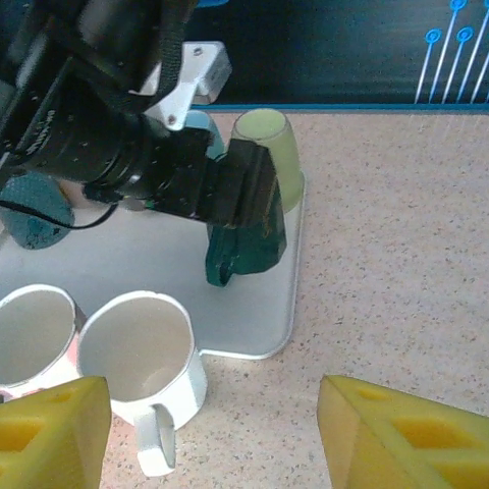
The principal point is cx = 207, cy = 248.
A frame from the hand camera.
Q1. How would the fingertips need to move, in cm along the camera axes x right, y down, z forward, to reach the white mug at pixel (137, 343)? Give x, y, z.
A1. (-6.0, 4.5, 23.9)

